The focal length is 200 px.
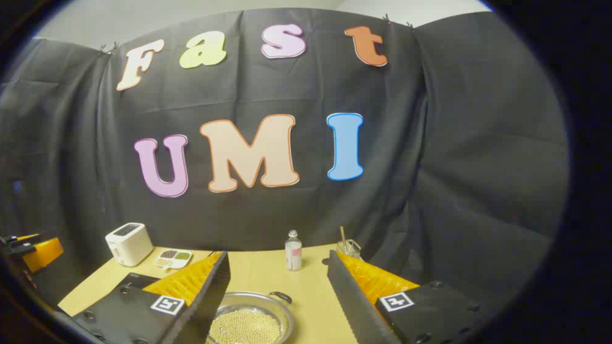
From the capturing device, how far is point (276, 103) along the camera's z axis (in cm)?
69.8

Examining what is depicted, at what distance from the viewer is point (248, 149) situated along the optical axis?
71.1 cm

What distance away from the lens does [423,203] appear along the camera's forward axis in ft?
2.70

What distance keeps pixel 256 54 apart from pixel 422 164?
3.003 ft

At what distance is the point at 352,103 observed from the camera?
73.8 centimetres

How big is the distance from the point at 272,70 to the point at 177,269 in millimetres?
993

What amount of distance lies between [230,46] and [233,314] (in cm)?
111.6

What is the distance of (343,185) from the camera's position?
0.82 m

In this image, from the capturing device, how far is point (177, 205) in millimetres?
717

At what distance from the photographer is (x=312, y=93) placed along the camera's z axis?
71.0 centimetres

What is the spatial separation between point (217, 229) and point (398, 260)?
962mm

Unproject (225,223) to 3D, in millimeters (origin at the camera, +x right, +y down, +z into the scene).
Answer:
(-337, 254, 765)

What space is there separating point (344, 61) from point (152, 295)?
0.90 metres

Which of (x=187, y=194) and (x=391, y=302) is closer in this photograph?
(x=391, y=302)

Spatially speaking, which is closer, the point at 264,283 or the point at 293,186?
the point at 264,283

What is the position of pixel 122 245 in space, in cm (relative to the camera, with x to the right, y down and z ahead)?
(-71.0, 34.1, 46.6)

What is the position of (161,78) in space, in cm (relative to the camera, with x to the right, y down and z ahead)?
(-62.2, -48.6, 60.2)

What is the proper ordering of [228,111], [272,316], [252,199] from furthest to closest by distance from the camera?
[252,199] > [228,111] > [272,316]

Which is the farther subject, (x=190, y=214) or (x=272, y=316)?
(x=190, y=214)

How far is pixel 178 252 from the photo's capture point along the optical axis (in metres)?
0.70

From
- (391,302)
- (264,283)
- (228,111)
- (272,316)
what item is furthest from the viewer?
(228,111)

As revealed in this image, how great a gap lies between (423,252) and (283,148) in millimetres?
896

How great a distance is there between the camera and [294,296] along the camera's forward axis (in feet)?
1.72
